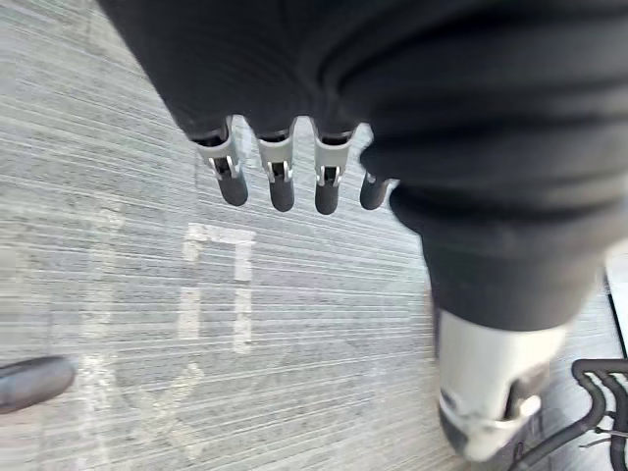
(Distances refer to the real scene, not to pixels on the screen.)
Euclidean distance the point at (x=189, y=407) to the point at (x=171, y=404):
3.5 cm
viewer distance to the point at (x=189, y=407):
56.2 cm
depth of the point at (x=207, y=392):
58.8 cm
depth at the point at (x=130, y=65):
67.2 cm
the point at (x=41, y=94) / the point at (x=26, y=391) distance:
52.5 cm
